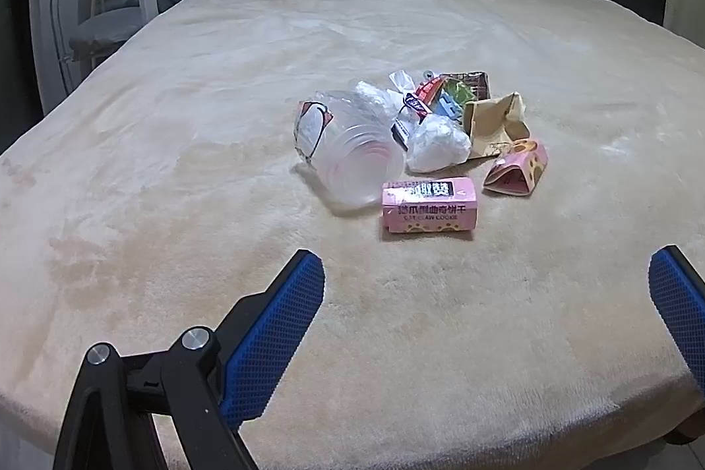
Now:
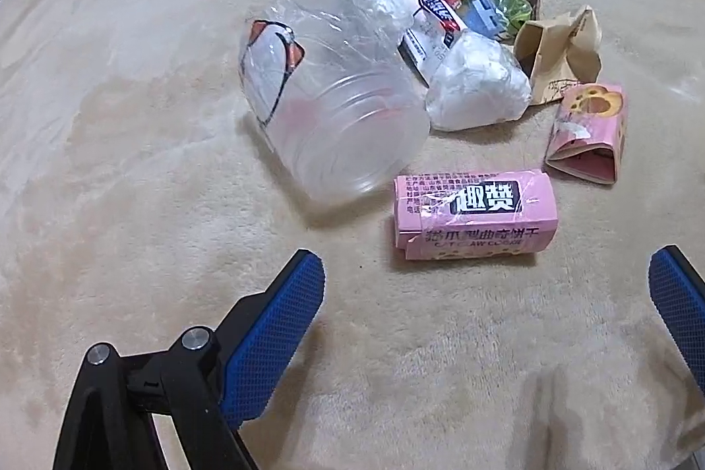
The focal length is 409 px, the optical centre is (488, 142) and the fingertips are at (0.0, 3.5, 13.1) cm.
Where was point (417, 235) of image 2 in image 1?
[393, 209]
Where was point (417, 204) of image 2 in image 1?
[392, 192]
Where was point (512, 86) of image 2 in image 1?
[455, 139]
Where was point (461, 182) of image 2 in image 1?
[418, 183]
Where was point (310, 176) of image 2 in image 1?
[336, 188]
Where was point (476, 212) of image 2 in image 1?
[426, 196]
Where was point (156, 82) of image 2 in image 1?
[236, 146]
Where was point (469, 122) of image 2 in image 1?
[432, 166]
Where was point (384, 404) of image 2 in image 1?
[370, 316]
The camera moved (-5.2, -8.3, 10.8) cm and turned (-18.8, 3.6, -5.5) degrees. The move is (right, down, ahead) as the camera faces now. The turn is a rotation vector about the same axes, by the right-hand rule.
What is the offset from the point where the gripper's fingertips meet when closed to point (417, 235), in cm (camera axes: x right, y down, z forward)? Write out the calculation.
Match in image 1: (393, 209)
Lens distortion: small
Corrected for the turn = (393, 209) rotated by (18.8, -3.6, 5.5) degrees = (365, 63)
Parallax in y = 63 - 235 = -172 px
Pixels from centre = 63 - 142 = -79 px
Depth = (focal length * move down - pixels from centre * move ahead) / parallax = (409 * (-8.3) - (-79) * 10.8) / (-172) = (-3394.7 - (-853.2)) / (-172) = -2541.5 / (-172) = 14.8 cm
Right of the camera ≈ -2.7 cm
Down from the camera ≈ 3.5 cm
Offset = (right, down, depth) - fingertips = (-2.7, 3.5, 14.8) - (0.0, 3.5, 13.1) = (-2.7, 0.0, 1.7) cm
Between the fingers? no
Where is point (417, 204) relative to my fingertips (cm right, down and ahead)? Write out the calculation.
Match in image 1: (392, 192)
Lens distortion: small
Corrected for the turn = (392, 192) rotated by (18.8, -3.6, 5.5) degrees = (364, 45)
Parallax in y = 45 - 204 = -159 px
Pixels from centre = 45 - 142 = -97 px
Depth = (focal length * move down - pixels from centre * move ahead) / parallax = (409 * (-8.3) - (-97) * 10.8) / (-159) = (-3394.7 - (-1047.6)) / (-159) = -2347.1 / (-159) = 14.8 cm
Right of the camera = (x - centre x) * depth / focal length = (417 - 488) * 14.8 / 409 = -2.6 cm
Down from the camera = (y - centre y) * depth / focal length = (204 - 142) * 14.8 / 409 = 2.2 cm
Offset = (right, down, depth) - fingertips = (-2.6, 2.2, 14.8) - (0.0, 3.5, 13.1) = (-2.6, -1.3, 1.7) cm
Between the fingers? no
